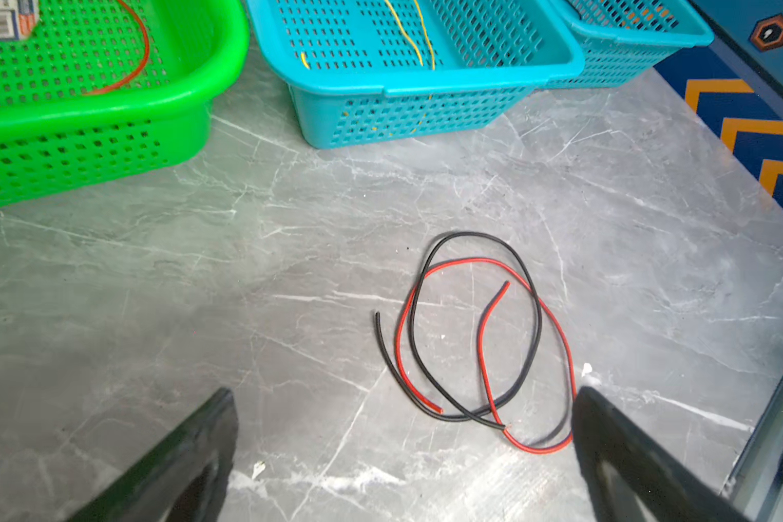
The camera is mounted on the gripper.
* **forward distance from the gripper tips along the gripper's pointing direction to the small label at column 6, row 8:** 24 centimetres.
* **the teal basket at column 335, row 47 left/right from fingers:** 8 centimetres to the left.
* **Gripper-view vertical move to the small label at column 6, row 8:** Up.
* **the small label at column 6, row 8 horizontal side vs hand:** Left.
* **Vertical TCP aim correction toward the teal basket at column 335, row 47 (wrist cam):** Up.
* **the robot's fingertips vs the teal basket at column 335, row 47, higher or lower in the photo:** Lower.
